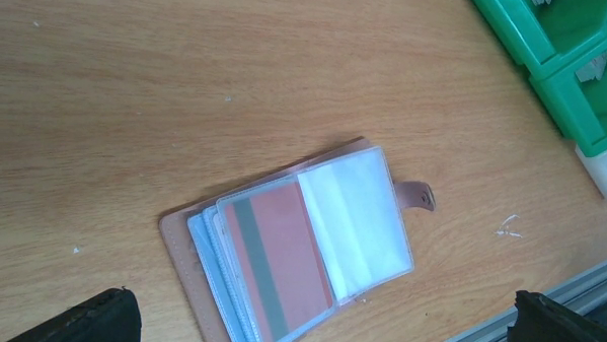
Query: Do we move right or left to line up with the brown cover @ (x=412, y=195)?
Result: Right.
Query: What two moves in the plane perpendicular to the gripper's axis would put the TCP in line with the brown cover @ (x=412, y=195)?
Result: Right by 0.065 m, down by 0.072 m.
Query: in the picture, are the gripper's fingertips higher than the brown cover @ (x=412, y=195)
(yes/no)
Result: No.
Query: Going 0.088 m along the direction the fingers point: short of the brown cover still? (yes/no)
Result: Yes.
